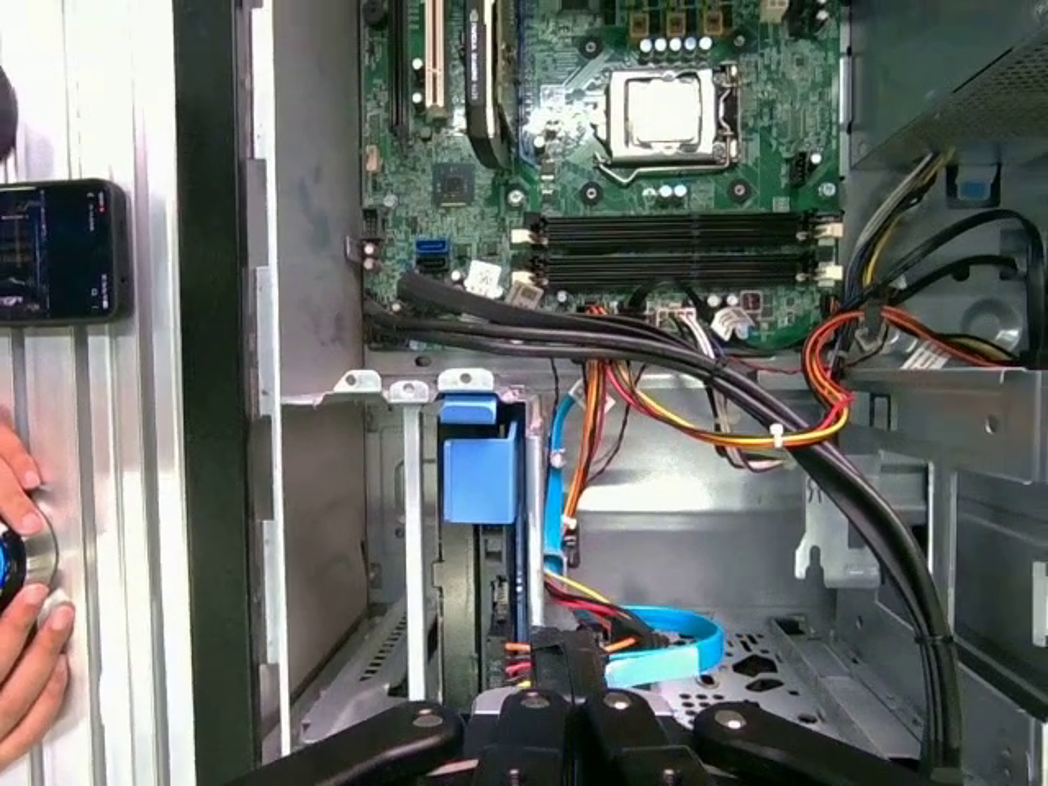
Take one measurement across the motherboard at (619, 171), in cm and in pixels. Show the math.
Physical span ≈ 24.5 cm
Endpoints: (364, 170), (839, 173)
Span in pixels = √((839 − 364)² + (173 − 170)²) = 475 px
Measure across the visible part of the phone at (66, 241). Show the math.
Physical span ≈ 7.9 cm
Endpoints: (66, 182), (66, 323)
Span in pixels = 323 − 182 = 141 px
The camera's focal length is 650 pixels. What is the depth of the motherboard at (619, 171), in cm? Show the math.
Depth = focal length × physical span / span in pixels = 650 × 24.5 / 475 = 33.5 cm
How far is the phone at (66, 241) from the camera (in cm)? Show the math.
Depth = focal length × physical span / span in pixels = 650 × 7.9 / 141 = 36.4 cm
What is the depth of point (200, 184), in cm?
18.8
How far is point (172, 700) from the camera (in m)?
0.380
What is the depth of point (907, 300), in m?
0.335
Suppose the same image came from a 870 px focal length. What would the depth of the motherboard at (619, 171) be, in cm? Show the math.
Depth = focal length × physical span / span in pixels = 870 × 24.5 / 475 = 44.9 cm
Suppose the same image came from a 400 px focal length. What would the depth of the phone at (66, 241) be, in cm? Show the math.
Depth = focal length × physical span / span in pixels = 400 × 7.9 / 141 = 22.4 cm
